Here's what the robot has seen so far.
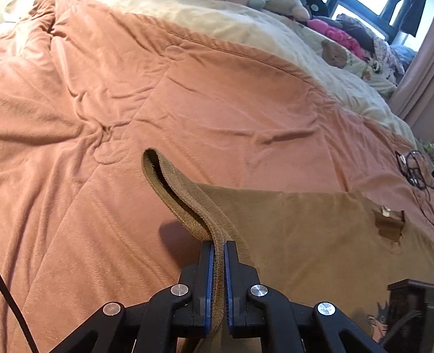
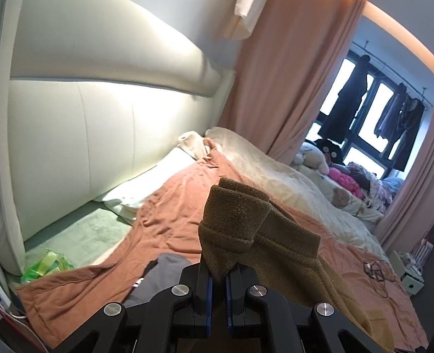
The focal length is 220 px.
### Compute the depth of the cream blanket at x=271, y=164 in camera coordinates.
150.4 cm

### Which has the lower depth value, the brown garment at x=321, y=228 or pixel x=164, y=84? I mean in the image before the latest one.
the brown garment at x=321, y=228

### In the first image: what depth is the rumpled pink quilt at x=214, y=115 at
38.8 cm

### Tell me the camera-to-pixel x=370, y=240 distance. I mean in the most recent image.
125.8 cm

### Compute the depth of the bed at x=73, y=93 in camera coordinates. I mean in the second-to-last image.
30.4 cm

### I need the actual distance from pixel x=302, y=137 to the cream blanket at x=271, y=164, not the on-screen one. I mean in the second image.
43.1 cm

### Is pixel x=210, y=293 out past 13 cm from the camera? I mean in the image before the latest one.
no

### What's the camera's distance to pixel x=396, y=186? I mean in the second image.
190.7 cm

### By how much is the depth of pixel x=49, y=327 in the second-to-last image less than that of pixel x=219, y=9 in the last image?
97.7 cm

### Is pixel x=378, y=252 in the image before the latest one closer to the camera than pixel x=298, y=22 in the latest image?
yes

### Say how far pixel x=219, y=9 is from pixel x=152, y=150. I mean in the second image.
102.3 cm

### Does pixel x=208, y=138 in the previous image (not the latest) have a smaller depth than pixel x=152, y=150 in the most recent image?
yes

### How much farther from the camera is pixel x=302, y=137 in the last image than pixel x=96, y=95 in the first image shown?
135.0 cm

